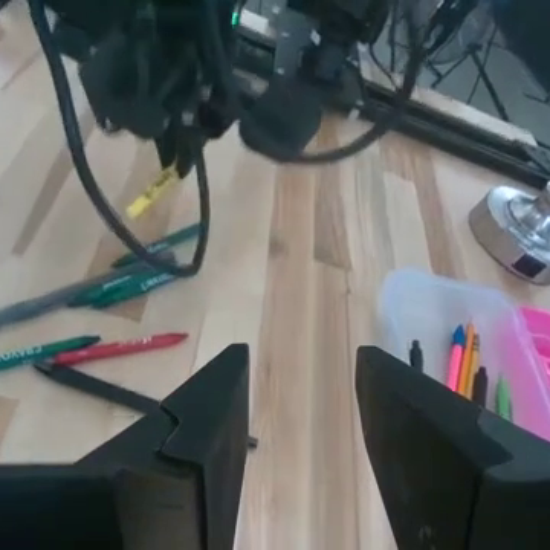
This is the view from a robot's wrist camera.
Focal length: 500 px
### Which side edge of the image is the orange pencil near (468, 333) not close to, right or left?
left

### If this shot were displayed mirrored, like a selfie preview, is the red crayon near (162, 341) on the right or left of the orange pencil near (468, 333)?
right

